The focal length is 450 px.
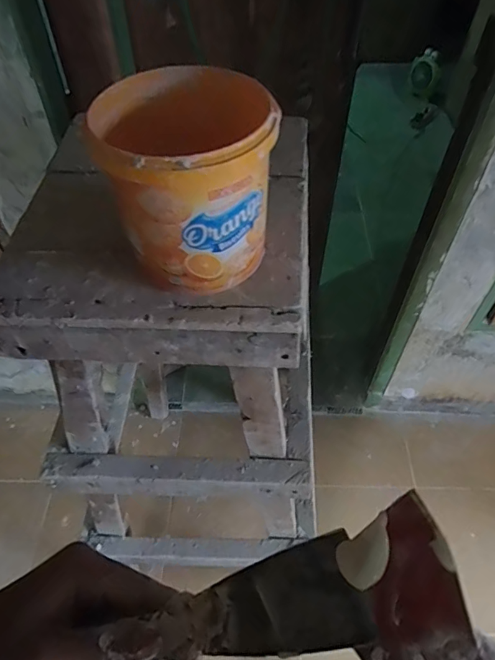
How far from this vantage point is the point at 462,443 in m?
1.53

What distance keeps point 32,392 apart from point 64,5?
116.1cm

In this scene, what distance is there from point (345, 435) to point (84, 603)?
138.3 centimetres

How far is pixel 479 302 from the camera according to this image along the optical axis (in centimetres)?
117.0

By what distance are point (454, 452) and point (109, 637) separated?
1.52 m

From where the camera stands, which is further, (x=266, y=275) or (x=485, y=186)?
(x=485, y=186)

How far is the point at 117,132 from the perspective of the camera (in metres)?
0.43

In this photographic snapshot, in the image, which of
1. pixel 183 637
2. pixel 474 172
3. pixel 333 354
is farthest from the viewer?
pixel 333 354

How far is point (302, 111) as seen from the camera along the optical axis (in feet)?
4.04

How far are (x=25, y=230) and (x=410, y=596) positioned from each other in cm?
54.6

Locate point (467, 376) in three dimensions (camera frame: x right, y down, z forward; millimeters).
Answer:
(683, 144, 1407)

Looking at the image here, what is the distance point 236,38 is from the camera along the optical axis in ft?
3.29

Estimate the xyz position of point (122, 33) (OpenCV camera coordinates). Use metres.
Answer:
(-0.241, -0.574, 0.875)

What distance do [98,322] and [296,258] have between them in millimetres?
223

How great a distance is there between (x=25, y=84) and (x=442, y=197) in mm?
821

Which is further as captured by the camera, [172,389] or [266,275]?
[172,389]

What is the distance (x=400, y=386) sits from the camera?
1472 millimetres

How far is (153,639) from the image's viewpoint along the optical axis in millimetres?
233

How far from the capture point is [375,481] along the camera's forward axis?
1470mm

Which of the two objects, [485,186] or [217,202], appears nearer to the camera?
[217,202]

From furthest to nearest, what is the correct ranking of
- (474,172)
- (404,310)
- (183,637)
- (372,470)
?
(372,470), (404,310), (474,172), (183,637)

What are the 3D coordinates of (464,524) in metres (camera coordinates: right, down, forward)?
(0.666, 0.596, 1.388)

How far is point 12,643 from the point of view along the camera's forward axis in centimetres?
22.0
